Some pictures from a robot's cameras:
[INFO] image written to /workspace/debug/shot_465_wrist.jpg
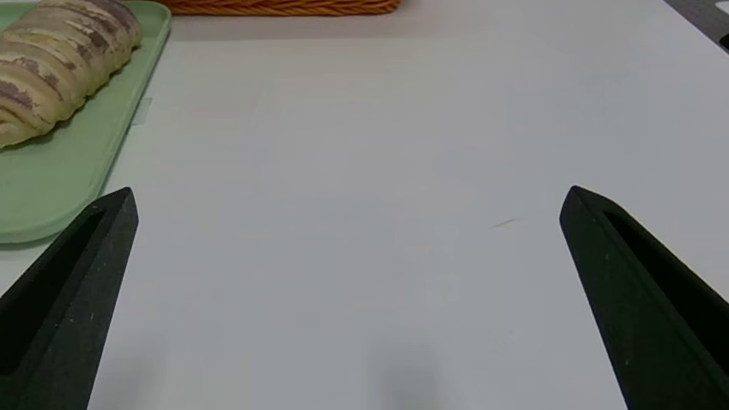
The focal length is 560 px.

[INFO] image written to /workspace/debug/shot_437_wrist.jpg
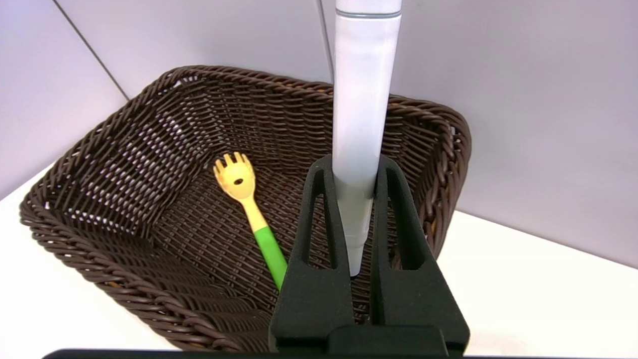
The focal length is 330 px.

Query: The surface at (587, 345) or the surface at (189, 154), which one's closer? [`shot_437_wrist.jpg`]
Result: Closer: the surface at (587, 345)
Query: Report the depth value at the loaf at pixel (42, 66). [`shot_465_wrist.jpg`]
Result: Close to 29.4 centimeters.
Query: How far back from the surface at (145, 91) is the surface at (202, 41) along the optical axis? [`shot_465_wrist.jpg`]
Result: Something like 6.7 centimeters.
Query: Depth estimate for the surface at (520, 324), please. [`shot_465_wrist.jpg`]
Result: 22.5 centimeters from the camera.
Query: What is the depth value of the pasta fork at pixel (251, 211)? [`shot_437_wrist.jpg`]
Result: I'd estimate 29.4 centimeters.
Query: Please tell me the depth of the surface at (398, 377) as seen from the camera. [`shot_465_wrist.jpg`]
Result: Around 20.2 centimeters.
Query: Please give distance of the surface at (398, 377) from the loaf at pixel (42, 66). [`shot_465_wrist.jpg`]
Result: My estimate is 25.4 centimeters.
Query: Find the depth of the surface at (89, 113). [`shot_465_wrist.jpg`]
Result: That's 31.7 centimeters.
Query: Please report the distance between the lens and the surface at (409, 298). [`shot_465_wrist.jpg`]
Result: I'd estimate 23.0 centimeters.
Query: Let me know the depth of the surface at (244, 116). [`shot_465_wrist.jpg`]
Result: It's 32.9 centimeters away.
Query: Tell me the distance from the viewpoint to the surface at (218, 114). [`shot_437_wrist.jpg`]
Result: Roughly 33.3 centimeters from the viewpoint.
